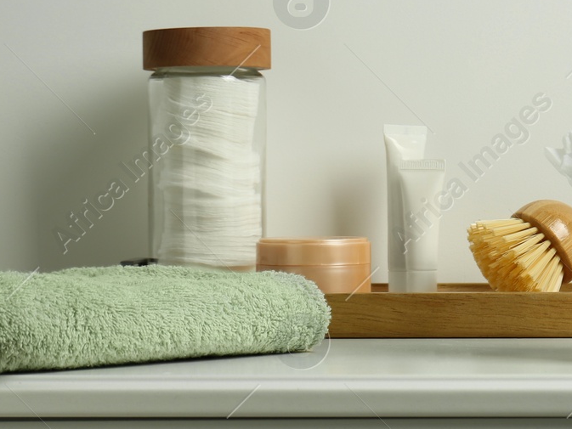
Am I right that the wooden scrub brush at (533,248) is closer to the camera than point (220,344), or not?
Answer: no
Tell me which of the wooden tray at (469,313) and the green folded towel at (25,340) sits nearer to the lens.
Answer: The green folded towel, by the look of it.
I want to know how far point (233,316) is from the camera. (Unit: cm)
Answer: Close to 85.4 cm.
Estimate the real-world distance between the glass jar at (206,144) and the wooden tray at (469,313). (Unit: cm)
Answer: I'd say 23.4 cm.
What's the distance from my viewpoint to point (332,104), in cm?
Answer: Somewhere near 111.8 cm.
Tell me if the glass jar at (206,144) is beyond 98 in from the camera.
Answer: no
